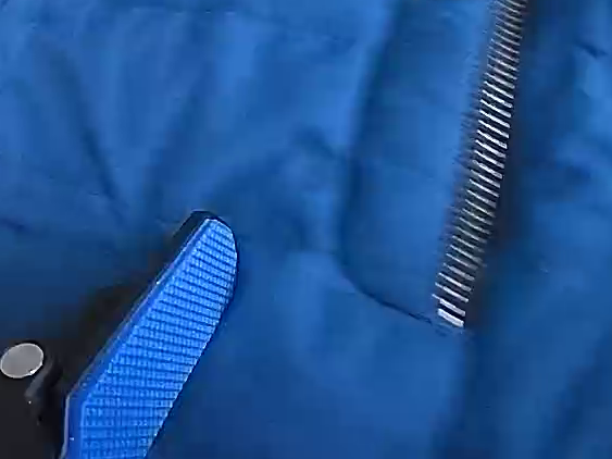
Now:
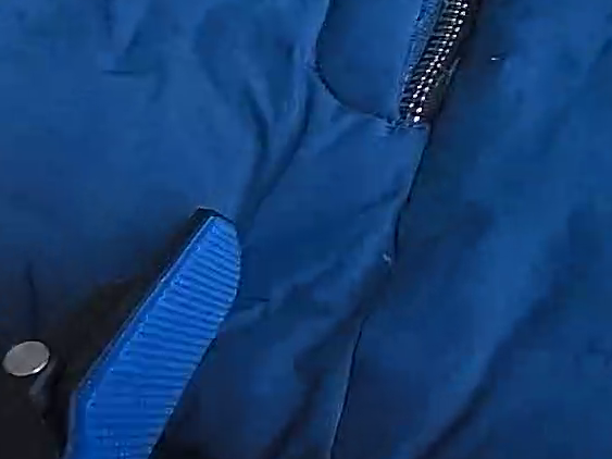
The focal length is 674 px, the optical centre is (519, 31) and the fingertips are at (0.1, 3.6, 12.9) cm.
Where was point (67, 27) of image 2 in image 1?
[52, 182]
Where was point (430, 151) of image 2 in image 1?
[473, 363]
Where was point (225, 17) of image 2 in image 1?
[229, 189]
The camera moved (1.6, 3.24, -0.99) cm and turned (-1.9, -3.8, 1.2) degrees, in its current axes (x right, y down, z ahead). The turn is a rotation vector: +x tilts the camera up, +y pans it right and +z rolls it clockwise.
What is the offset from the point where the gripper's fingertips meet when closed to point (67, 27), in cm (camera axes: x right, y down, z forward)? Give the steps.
Same point in image 1: (52, 182)
Lens distortion: too large to triangulate
Estimated depth ≈ 14.2 cm
Right of the camera ≈ -11.4 cm
Down from the camera ≈ -0.1 cm
From the fingertips = (right, down, depth) - fingertips = (-11.4, -0.1, 14.2) - (0.1, 3.6, 12.9) = (-11.5, -3.7, 1.3) cm
Is that point where the fingertips would close? no
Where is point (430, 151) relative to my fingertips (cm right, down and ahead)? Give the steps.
Same point in image 1: (473, 363)
Lens distortion: too large to triangulate
Estimated depth ≈ 11.9 cm
Right of the camera = (x - centre x) * depth / focal length = (430 - 519) * 11.9 / 674 = -1.6 cm
Down from the camera = (y - centre y) * depth / focal length = (151 - 31) * 11.9 / 674 = 2.1 cm
From the fingertips = (right, down, depth) - fingertips = (-1.6, 2.1, 11.9) - (0.1, 3.6, 12.9) = (-1.7, -1.5, -1.0) cm
Is that point where the fingertips would close? maybe
